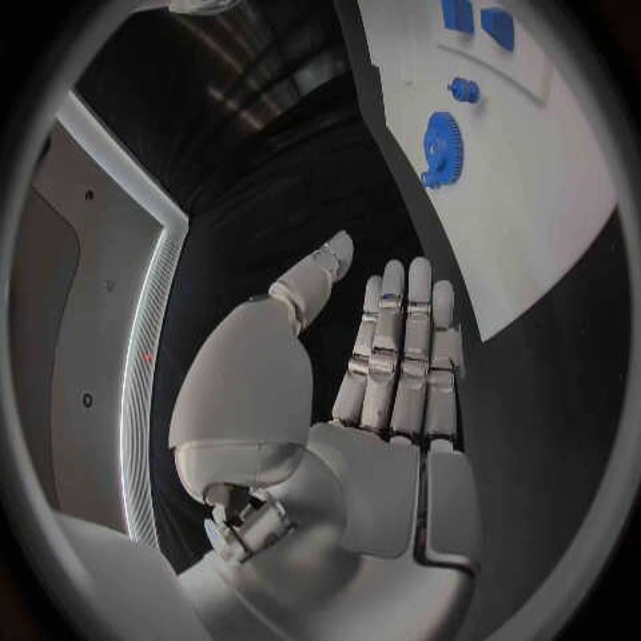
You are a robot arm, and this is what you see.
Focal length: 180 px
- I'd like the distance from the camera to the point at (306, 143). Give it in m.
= 1.017
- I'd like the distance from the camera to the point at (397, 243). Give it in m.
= 0.600
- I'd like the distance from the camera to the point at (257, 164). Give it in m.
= 1.164
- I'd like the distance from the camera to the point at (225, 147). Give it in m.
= 1.063
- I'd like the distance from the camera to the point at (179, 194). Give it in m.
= 1.265
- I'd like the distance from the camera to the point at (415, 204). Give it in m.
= 0.295
